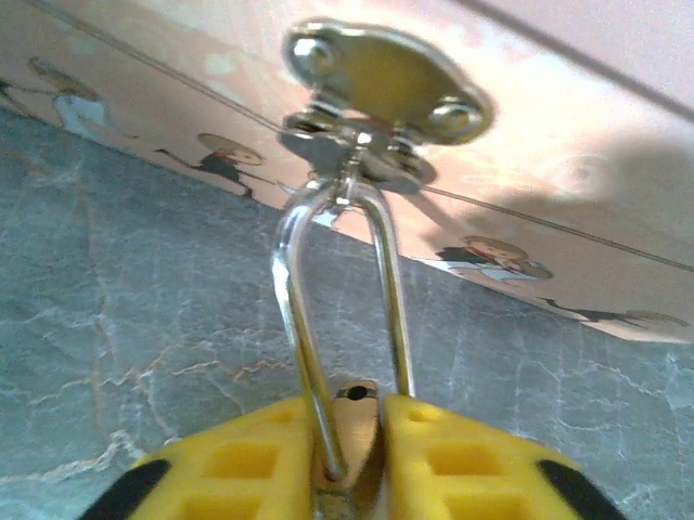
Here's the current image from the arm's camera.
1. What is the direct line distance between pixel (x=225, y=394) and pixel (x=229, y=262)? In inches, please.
1.3 inches.
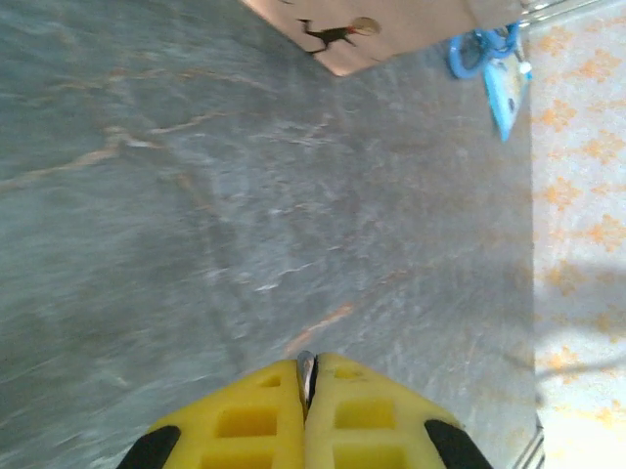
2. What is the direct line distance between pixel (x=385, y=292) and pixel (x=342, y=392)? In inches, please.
6.4 inches.
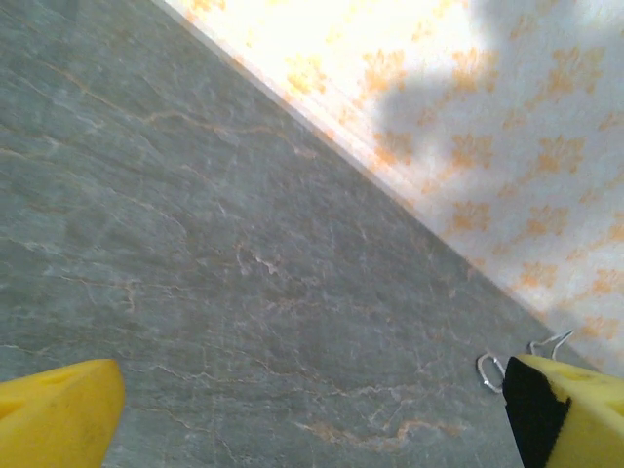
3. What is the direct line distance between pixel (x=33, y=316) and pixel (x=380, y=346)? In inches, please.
10.0 inches.
